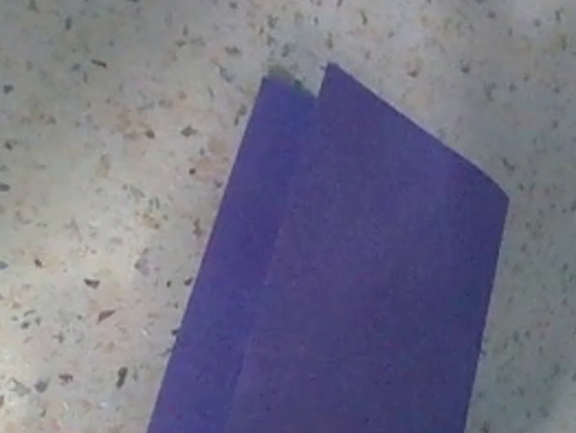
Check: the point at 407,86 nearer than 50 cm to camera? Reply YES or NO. YES
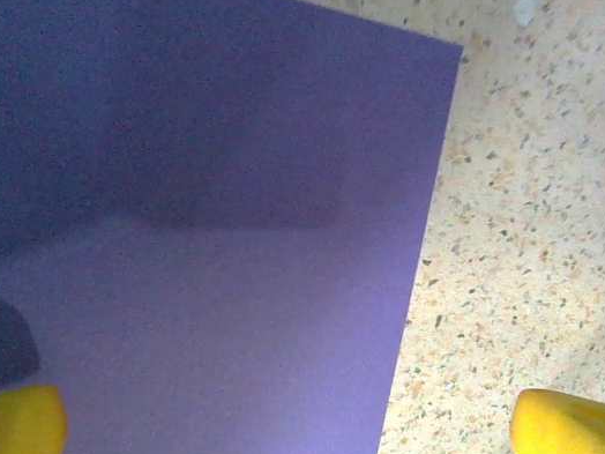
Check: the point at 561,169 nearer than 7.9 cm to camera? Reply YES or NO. NO
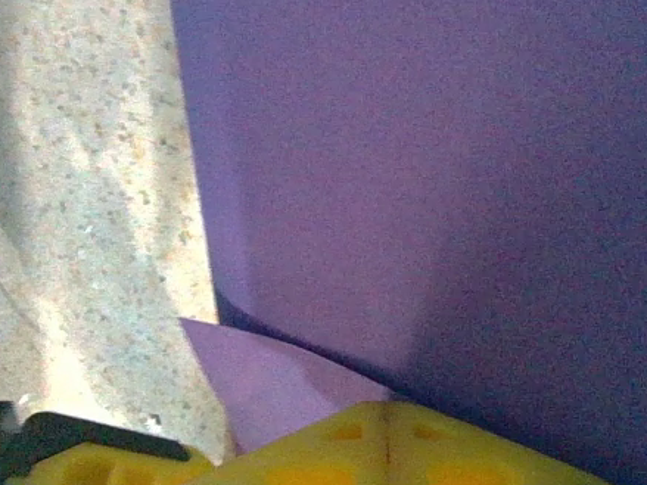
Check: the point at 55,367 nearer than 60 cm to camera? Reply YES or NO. YES
